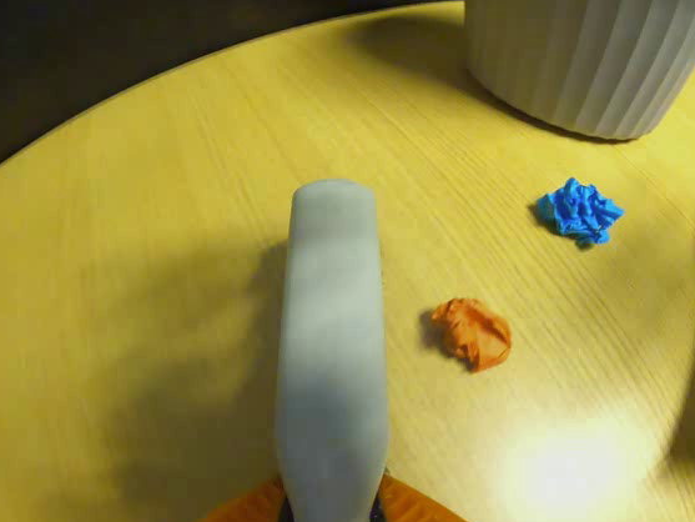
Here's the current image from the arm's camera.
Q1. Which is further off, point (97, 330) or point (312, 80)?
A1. Point (312, 80) sits farther back.

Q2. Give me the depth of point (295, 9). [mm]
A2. 342 millimetres or so.

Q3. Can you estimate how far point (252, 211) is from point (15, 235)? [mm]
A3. I'd say 213 millimetres.

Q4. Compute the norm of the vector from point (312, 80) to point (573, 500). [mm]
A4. It comes to 365 millimetres.

